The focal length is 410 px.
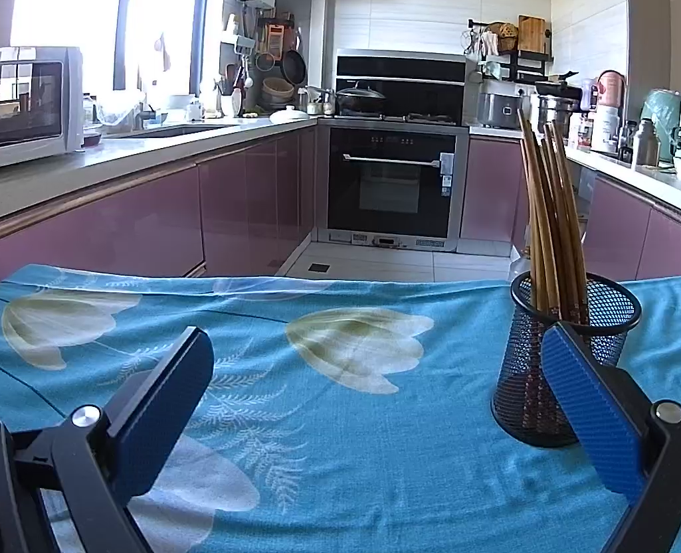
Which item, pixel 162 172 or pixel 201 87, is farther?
pixel 201 87

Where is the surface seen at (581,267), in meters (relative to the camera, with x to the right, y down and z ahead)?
(0.170, -0.001, 0.255)

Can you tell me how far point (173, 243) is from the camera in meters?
1.06

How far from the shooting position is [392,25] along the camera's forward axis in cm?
253.0

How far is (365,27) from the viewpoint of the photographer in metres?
2.57

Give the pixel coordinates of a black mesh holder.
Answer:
[527,380]

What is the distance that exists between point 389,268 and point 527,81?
5.554 ft

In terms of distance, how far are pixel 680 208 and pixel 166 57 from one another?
1694 mm

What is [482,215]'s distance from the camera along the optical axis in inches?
95.28

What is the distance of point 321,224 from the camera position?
2650 millimetres

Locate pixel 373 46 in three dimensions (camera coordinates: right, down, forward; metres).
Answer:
(0.220, -1.655, 2.624)

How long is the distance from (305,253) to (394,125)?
94.8 cm

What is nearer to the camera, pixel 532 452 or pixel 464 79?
pixel 532 452

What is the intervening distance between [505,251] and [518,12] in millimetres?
1764

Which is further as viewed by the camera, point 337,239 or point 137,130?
point 337,239

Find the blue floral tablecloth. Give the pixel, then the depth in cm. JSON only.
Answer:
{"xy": [345, 448], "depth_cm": 25.1}

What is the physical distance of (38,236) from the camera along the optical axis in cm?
57.5

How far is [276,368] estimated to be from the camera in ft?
1.06

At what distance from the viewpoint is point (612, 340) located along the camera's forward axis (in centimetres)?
19.8
